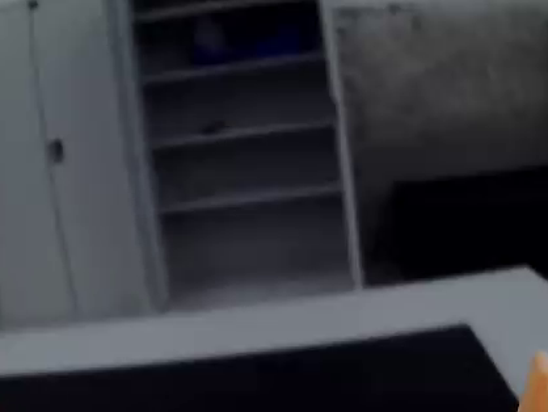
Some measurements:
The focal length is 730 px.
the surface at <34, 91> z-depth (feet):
11.7
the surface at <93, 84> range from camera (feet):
11.6
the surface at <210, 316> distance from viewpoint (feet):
3.8
